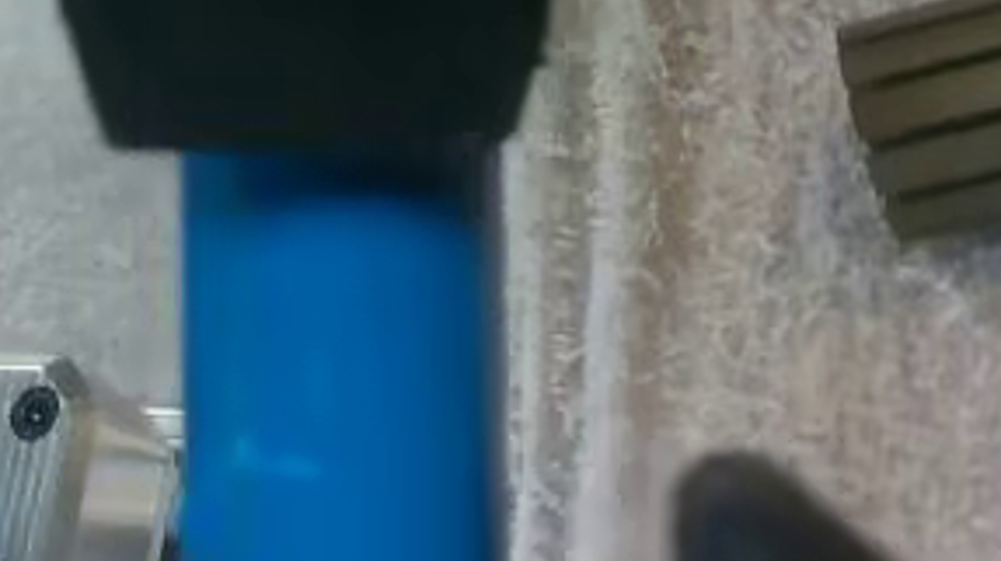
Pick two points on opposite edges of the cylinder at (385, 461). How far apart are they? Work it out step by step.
True size: about 1.7 cm
Edge pixels: (186, 461), (500, 461)
Size in pixels = 500 - 186 = 314 px
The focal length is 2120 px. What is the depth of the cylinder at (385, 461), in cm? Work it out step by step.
Depth = focal length * true size / size in pixels = 2120 * 1.7 / 314 = 11.5 cm
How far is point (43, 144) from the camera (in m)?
0.50
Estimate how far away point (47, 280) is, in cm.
47.9
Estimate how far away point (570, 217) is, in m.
0.42
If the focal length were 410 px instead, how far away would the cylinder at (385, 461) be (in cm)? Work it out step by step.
Depth = focal length * true size / size in pixels = 410 * 1.7 / 314 = 2.2 cm
